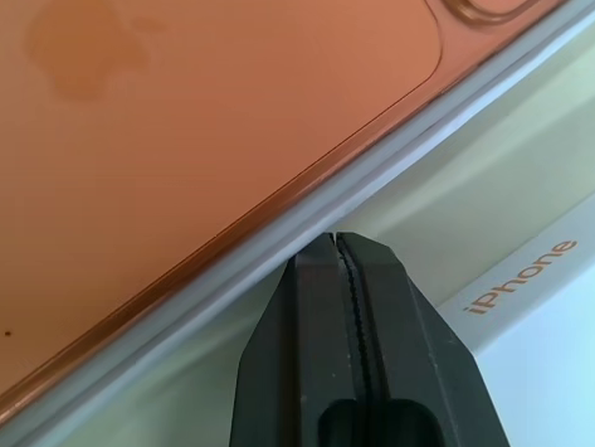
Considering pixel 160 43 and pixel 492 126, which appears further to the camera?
pixel 492 126

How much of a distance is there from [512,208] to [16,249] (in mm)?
101

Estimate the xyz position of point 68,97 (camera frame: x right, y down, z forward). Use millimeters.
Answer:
(-35, -19, 76)

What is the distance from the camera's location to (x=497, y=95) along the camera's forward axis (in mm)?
97

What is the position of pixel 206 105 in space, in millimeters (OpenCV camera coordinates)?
(-15, -19, 80)

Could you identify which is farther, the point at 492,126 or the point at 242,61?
the point at 492,126

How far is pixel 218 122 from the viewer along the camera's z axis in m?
0.08

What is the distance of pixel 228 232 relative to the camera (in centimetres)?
8.1

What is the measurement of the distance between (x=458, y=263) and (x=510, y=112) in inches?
1.42

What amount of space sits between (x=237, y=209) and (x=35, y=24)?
0.137 ft

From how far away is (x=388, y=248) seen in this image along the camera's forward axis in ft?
0.27

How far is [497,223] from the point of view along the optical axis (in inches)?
4.44

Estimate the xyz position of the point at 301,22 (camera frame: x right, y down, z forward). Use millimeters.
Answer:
(1, -34, 83)

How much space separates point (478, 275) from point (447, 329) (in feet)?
0.16

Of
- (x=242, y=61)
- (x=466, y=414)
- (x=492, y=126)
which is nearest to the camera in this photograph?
(x=466, y=414)

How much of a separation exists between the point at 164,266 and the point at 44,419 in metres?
0.03

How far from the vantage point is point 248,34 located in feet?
0.27

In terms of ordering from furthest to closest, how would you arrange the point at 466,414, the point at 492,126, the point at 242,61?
1. the point at 492,126
2. the point at 242,61
3. the point at 466,414

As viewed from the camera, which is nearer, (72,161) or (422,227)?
(72,161)

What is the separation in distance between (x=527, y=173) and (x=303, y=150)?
6.2cm

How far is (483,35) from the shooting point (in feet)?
0.30

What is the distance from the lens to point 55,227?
0.07 m

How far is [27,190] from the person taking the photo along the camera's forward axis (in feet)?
0.24
